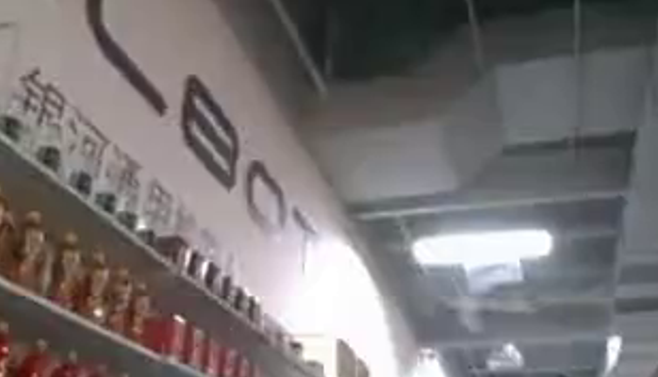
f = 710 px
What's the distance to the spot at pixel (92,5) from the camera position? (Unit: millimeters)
about 2909 millimeters
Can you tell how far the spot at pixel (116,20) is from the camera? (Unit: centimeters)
about 306.6 centimeters
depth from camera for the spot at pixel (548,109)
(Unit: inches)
about 192.8 inches
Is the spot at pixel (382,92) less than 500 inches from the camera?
yep
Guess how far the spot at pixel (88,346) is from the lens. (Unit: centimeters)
about 216.3 centimeters
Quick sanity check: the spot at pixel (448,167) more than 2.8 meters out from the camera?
yep
